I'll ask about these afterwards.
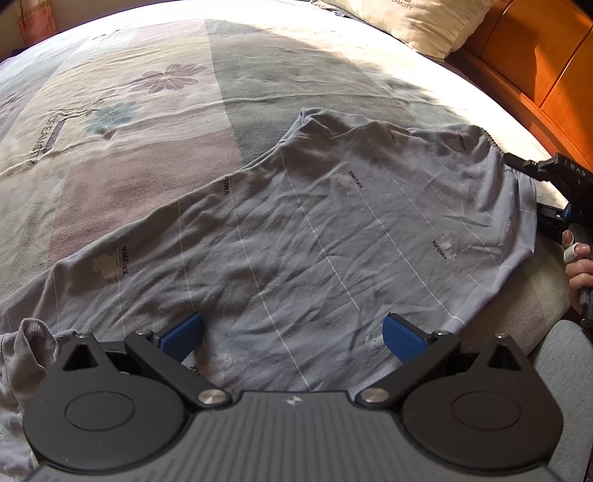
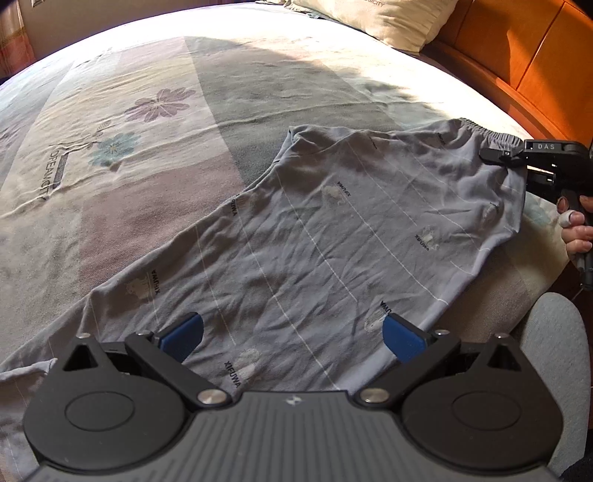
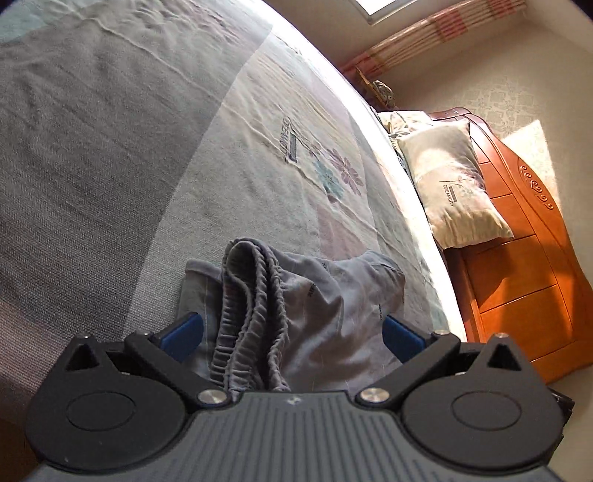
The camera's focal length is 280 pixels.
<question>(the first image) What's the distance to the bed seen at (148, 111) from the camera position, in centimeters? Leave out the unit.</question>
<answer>24.8</answer>
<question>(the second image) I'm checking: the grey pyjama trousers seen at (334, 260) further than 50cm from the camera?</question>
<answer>No.</answer>
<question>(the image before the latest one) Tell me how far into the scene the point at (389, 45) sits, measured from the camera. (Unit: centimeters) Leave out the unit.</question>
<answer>61.4</answer>
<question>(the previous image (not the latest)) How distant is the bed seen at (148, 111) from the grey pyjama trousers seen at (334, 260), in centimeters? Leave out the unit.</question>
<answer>33.1</answer>
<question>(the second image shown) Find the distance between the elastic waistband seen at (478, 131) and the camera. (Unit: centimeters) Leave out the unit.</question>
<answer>29.6</answer>
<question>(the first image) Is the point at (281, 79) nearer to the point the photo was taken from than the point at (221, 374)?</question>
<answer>No.</answer>
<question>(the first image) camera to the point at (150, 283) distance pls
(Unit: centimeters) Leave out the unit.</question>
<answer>14.5</answer>
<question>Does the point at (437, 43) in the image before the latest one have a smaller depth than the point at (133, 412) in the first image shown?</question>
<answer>No.</answer>
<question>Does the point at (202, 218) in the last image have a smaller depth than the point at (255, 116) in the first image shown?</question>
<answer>Yes.</answer>
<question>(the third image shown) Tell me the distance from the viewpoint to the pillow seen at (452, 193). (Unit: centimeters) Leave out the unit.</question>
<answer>98.2</answer>
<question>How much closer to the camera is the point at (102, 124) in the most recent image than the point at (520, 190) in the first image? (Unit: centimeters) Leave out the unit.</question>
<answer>9.1</answer>
